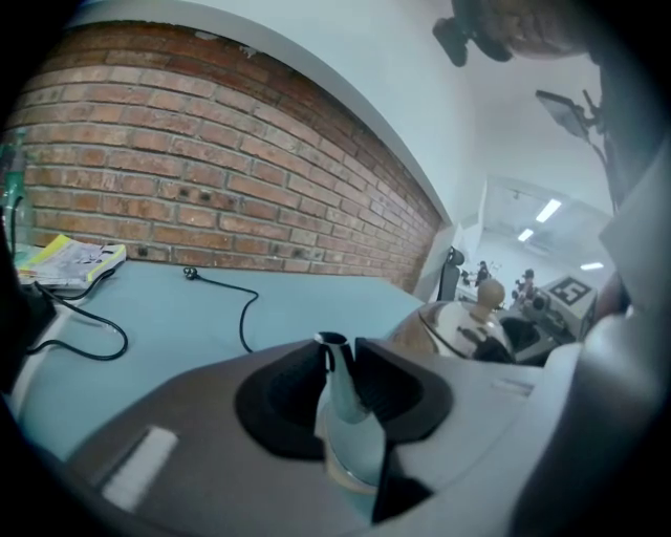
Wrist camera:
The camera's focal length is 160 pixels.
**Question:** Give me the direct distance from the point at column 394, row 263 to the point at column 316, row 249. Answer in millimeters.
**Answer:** 694 mm

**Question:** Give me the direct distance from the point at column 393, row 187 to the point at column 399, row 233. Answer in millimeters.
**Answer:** 320 mm

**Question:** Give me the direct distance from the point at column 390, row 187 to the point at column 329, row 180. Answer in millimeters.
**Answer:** 394 mm

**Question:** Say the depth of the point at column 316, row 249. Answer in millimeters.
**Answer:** 625 mm

